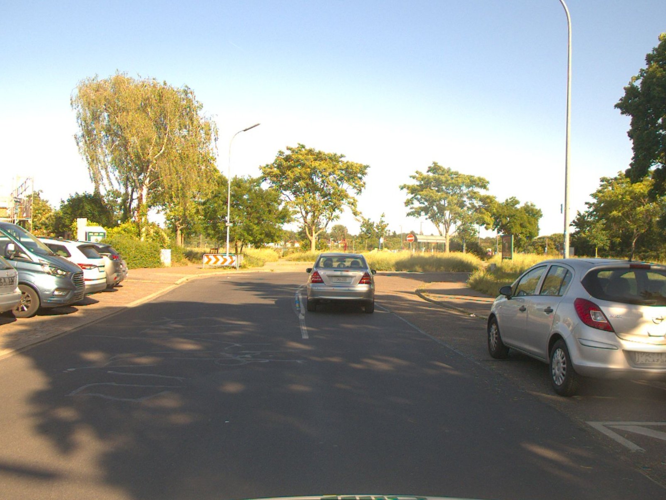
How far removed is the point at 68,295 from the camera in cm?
1455

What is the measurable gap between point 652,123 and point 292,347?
1142 inches

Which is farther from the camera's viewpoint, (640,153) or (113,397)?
(640,153)

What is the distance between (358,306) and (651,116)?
2516 centimetres

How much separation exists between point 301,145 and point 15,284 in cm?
6492

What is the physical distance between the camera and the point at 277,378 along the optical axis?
798 centimetres

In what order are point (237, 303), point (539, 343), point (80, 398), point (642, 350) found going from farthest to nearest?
point (237, 303)
point (539, 343)
point (80, 398)
point (642, 350)

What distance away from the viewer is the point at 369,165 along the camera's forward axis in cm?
7178

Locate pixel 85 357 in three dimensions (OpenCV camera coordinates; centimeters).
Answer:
(-343, 142, 935)

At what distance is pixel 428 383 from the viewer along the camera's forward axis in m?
7.96

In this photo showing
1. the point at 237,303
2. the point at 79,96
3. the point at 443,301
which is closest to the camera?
the point at 237,303

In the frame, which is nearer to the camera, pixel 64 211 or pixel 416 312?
pixel 416 312

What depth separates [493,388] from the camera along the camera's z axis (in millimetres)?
7642

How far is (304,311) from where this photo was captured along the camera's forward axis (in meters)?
16.6

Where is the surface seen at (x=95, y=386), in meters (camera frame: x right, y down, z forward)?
(-2.60, 1.43, 7.40)

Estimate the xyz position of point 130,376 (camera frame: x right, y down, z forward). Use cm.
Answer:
(-240, 142, 799)

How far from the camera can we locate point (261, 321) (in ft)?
47.1

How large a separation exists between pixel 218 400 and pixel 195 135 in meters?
40.8

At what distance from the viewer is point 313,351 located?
1013 centimetres

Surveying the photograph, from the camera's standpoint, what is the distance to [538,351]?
28.2 feet

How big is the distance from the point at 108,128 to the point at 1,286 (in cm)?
3669

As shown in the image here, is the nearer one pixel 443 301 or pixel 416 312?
pixel 416 312

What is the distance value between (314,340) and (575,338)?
5.11 meters
